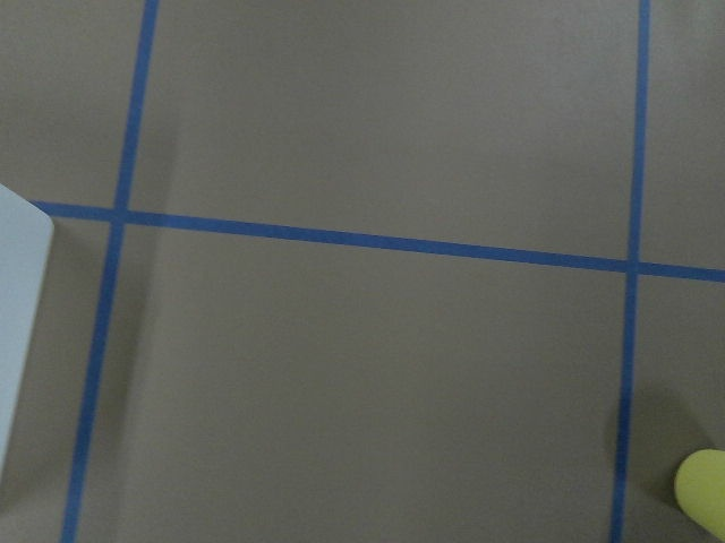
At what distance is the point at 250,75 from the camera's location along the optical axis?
1.300ft

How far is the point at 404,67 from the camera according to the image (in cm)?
41.2

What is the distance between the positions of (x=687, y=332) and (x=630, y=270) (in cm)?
6.8

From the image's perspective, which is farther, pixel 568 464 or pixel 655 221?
pixel 655 221

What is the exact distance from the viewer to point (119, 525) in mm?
359

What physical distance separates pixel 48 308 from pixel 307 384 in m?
0.188

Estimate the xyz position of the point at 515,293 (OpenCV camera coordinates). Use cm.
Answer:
(11.8, 1.5, 40.8)

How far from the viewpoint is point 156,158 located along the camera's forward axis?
38.3cm

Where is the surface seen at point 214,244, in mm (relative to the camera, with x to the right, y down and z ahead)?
(-108, -22, 383)

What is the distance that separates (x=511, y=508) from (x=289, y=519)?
0.539 feet

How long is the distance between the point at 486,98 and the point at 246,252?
224 mm

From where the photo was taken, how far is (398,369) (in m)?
0.392

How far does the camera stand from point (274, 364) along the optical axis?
38.1cm

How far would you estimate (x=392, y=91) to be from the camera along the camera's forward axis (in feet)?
1.343

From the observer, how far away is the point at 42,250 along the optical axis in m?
0.361

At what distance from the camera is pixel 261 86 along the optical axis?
0.397 m

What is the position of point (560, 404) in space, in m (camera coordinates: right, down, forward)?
(0.151, 0.100, 0.405)

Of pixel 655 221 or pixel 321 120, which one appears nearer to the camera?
pixel 321 120

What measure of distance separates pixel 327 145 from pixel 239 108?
7.1cm

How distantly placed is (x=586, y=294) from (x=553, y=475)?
5.57 inches

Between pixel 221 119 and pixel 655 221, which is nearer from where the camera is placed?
pixel 221 119
